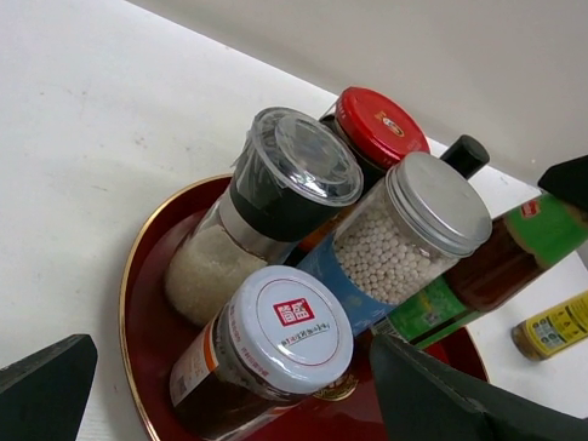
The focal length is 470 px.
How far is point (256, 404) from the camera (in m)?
0.218
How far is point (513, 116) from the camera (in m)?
0.677
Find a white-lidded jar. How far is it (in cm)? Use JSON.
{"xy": [273, 333], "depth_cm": 20.4}
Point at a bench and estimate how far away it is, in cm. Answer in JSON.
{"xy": [12, 177], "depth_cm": 30.2}
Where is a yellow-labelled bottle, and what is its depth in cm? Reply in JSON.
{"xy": [576, 320], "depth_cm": 43.7}
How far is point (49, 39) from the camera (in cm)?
39.1
